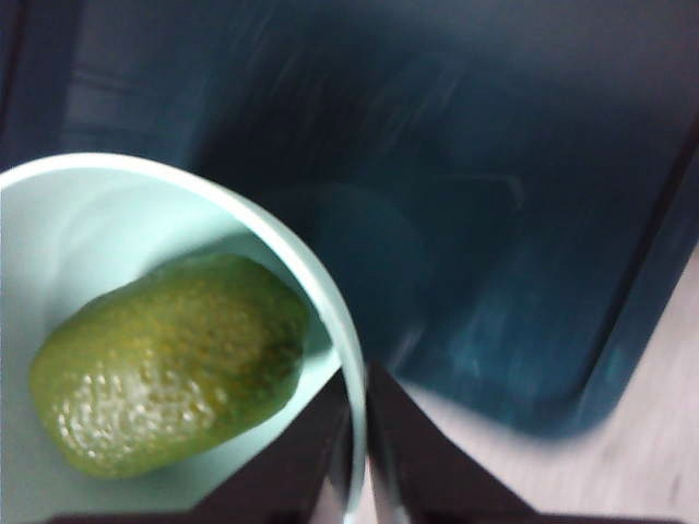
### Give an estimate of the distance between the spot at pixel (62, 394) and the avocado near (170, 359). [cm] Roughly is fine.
approximately 3 centimetres

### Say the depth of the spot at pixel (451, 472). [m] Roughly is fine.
approximately 0.07 metres

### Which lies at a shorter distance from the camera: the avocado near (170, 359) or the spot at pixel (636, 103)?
the avocado near (170, 359)

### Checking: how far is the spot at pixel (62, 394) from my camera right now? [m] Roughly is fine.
approximately 0.12 metres

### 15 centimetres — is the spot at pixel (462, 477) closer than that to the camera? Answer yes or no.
yes

